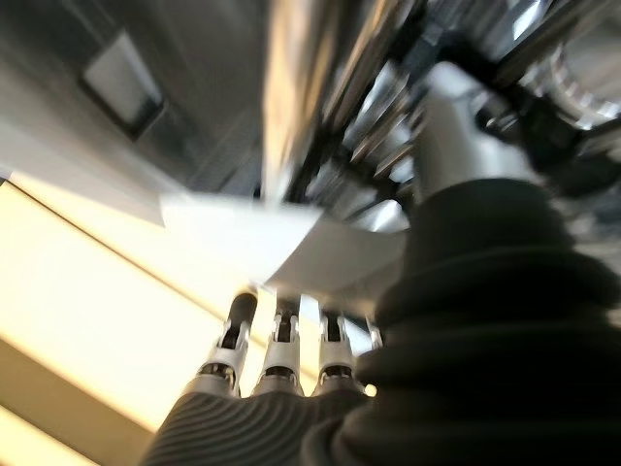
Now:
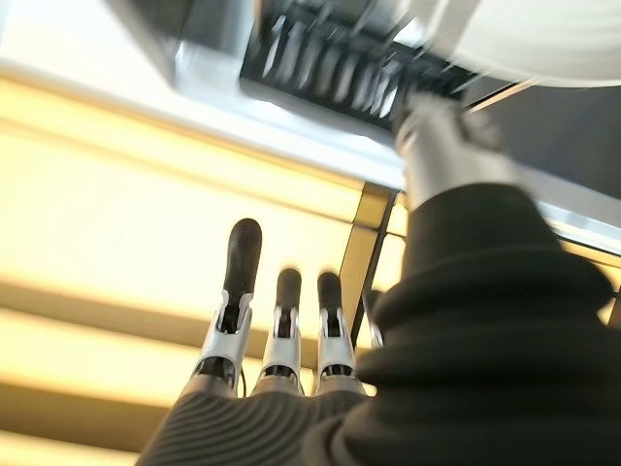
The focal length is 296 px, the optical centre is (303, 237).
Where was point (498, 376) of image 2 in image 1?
on the gripper
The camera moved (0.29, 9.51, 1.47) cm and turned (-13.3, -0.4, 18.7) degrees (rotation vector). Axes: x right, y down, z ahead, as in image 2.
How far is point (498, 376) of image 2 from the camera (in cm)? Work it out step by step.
In image 1: it moves with the camera, so can't triangulate
Estimated depth: about 4.5 cm
